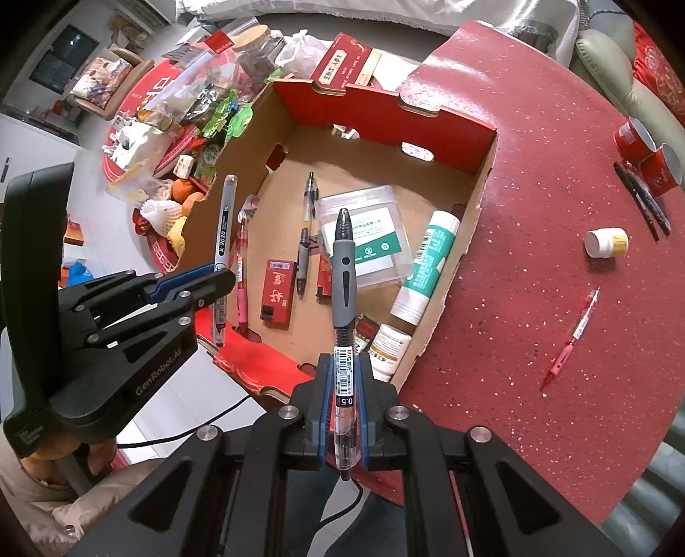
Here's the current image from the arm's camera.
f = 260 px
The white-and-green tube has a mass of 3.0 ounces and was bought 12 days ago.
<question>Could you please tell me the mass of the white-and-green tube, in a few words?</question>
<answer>3.0 ounces</answer>
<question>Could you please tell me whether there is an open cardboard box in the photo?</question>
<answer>Yes, there is.</answer>
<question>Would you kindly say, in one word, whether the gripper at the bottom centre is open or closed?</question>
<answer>Closed</answer>
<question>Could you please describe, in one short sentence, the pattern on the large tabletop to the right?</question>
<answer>The tabletop is scattered with small pale speckles.</answer>
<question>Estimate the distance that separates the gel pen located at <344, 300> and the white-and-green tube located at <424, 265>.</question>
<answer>0.138 meters</answer>
